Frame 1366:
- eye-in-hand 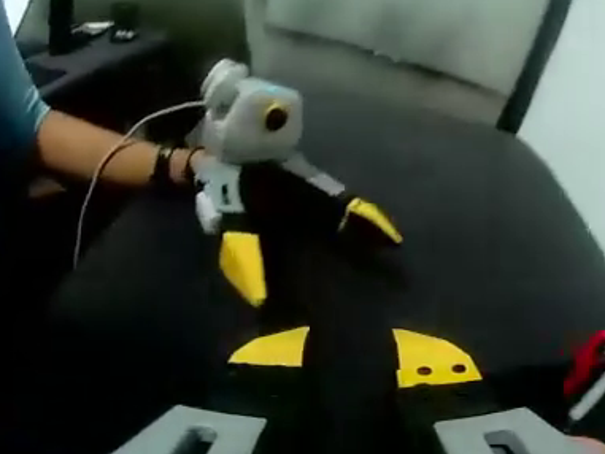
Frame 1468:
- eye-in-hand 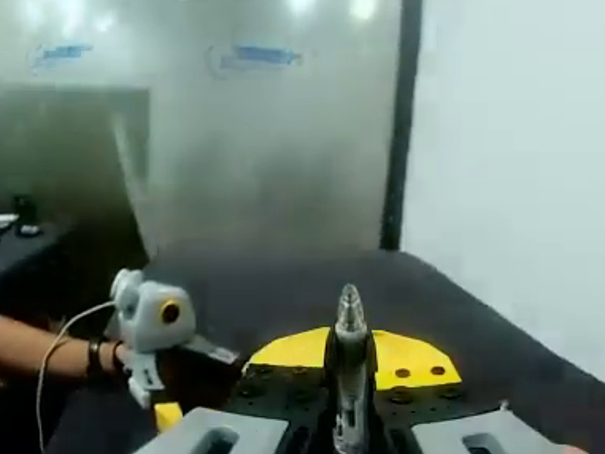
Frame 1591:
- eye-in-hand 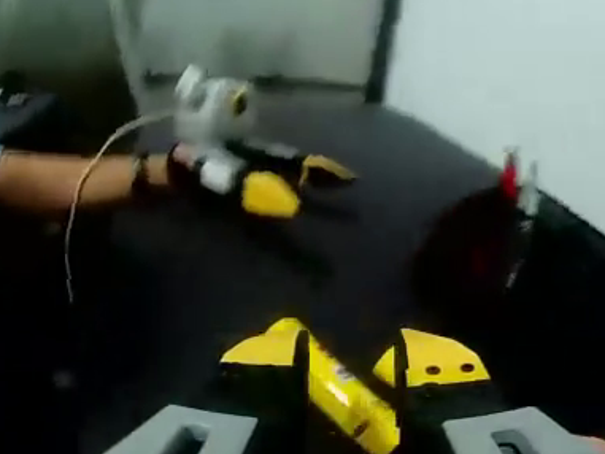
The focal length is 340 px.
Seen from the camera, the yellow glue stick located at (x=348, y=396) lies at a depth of 18 cm.
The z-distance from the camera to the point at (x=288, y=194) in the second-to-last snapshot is 100 cm.
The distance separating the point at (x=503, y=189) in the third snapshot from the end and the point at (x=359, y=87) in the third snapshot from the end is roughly 52 cm.
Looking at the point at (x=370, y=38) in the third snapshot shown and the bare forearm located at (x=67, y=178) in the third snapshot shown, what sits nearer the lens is the bare forearm located at (x=67, y=178) in the third snapshot shown.
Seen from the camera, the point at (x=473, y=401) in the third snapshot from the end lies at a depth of 6 cm.
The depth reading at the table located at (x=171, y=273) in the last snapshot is 29 cm.
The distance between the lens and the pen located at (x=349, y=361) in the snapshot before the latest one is 12 cm.
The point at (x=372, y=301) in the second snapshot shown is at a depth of 66 cm.
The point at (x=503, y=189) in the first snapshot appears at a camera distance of 51 cm.
